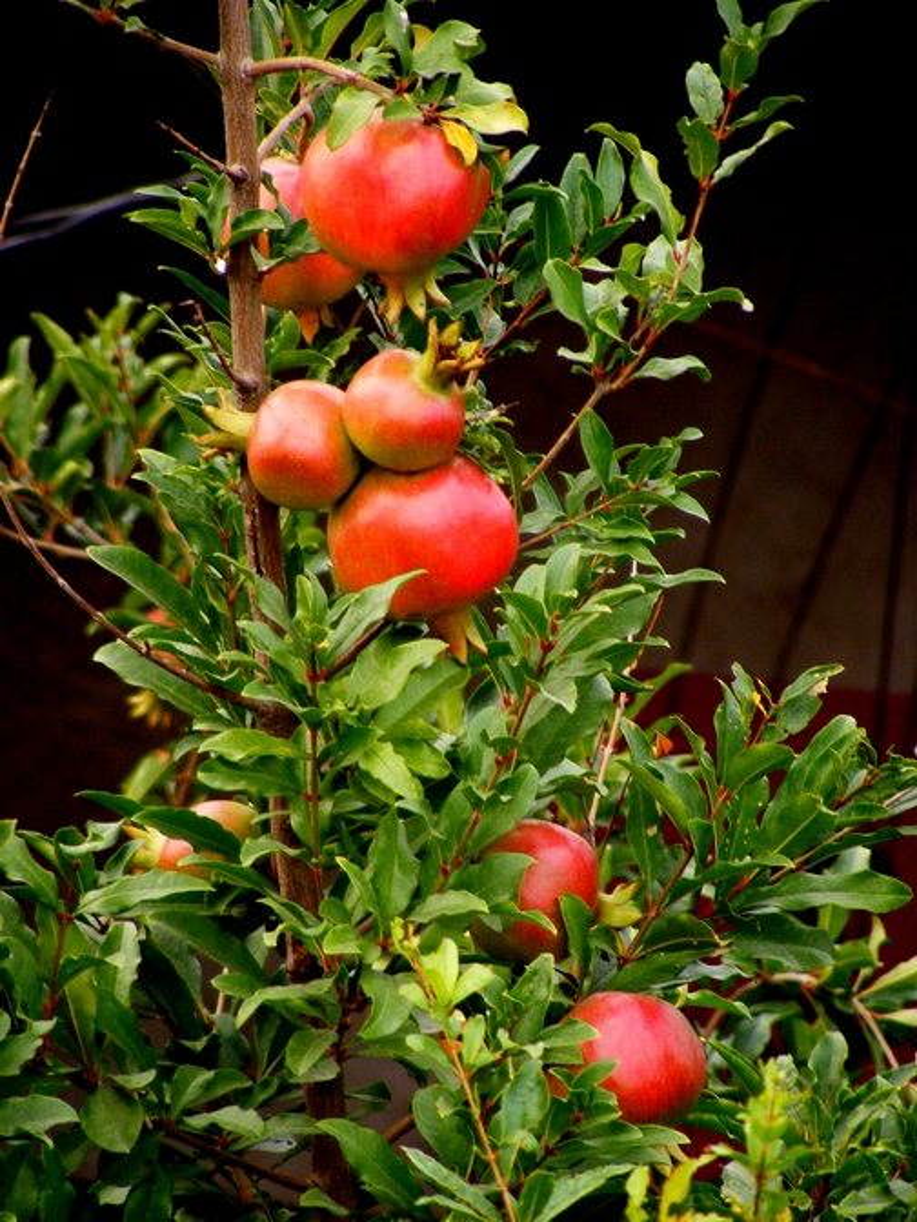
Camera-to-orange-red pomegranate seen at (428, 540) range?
Roughly 0.889 m from the viewpoint.
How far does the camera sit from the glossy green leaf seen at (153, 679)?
Somewhere near 0.992 m.
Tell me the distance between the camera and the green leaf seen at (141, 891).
I'd say 0.943 m.
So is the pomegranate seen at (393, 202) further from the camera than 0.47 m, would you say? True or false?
true
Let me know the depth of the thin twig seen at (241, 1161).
The camera is 0.981 m from the thin twig seen at (241, 1161).
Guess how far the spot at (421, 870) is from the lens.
About 0.925 m from the camera.
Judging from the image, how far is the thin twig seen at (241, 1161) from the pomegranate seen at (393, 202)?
Somewhere around 0.456 m.
